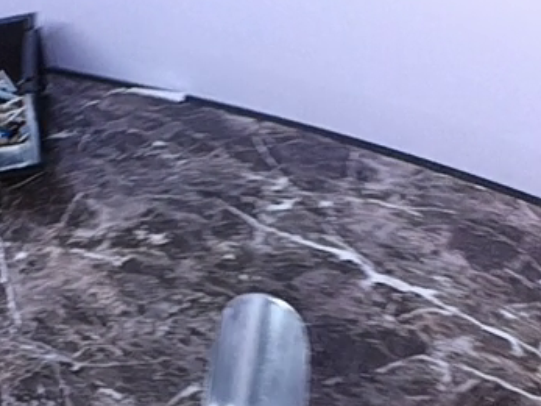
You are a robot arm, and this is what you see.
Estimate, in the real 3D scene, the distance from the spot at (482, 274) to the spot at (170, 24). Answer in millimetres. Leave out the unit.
370

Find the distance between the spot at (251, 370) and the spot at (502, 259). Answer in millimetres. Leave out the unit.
270

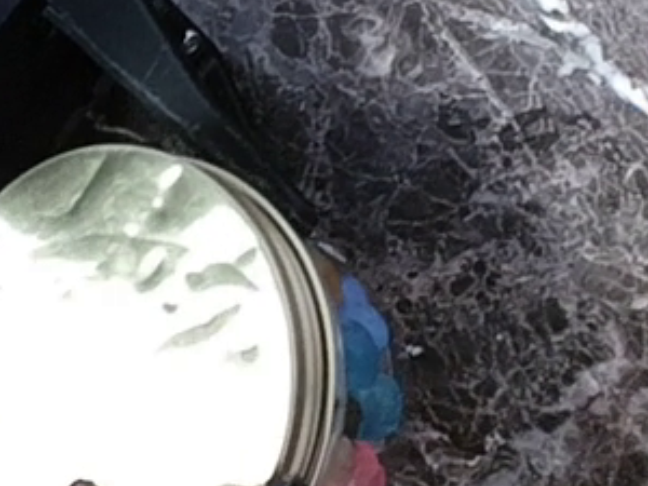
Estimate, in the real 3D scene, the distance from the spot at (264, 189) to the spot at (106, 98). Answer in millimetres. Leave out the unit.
69

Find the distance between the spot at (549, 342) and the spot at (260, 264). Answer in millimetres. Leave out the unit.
79

